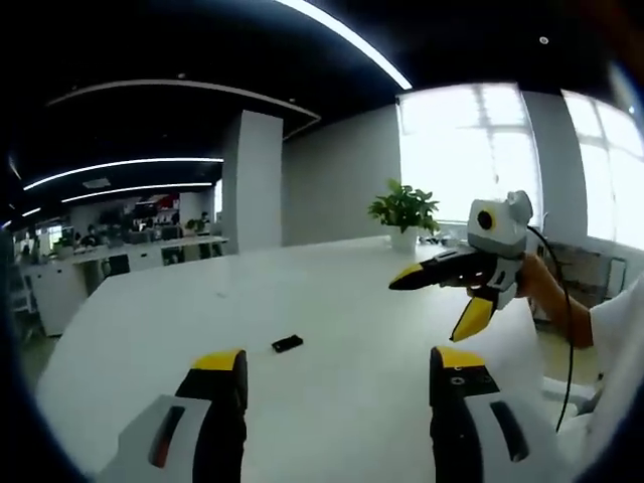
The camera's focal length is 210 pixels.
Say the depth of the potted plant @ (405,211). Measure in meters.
0.984 m
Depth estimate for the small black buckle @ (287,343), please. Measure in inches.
10.4 in
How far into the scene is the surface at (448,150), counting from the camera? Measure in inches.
78.7 in
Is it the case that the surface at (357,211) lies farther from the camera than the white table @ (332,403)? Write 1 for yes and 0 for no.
1
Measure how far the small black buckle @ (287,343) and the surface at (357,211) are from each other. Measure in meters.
2.664 m
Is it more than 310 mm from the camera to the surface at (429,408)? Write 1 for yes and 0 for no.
0
